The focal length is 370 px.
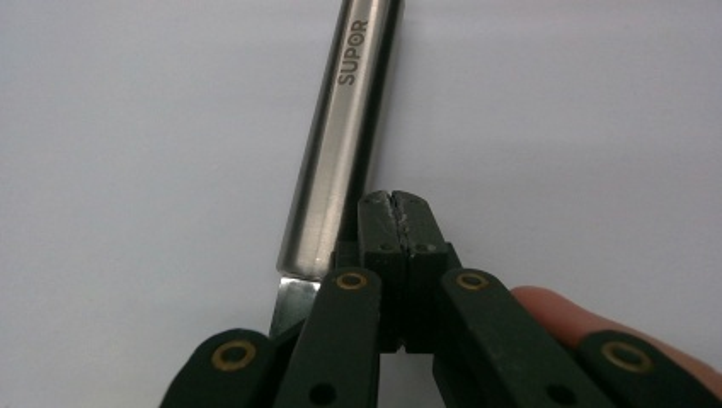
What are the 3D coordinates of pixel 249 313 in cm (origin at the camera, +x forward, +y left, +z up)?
(12.2, 3.6, -3.6)

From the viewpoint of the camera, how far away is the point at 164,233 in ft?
0.440

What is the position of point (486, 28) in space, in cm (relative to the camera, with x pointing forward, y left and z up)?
(14.0, -4.8, 6.8)

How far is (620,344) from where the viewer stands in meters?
0.059

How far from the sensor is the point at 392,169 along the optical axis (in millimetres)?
130

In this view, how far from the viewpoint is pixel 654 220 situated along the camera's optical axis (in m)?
0.114

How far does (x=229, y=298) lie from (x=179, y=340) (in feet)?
0.070

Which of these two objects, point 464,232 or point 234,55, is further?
point 234,55

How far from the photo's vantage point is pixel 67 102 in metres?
0.159

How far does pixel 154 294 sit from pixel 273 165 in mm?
61

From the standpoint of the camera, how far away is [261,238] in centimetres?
12.9

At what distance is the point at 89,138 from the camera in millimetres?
152

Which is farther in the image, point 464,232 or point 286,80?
point 286,80

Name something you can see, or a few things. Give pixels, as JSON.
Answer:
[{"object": "steel handle", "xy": [341, 153]}]

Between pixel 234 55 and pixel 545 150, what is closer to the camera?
pixel 545 150

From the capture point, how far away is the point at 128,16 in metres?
0.167

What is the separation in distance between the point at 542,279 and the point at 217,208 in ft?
0.367

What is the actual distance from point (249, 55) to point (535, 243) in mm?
129
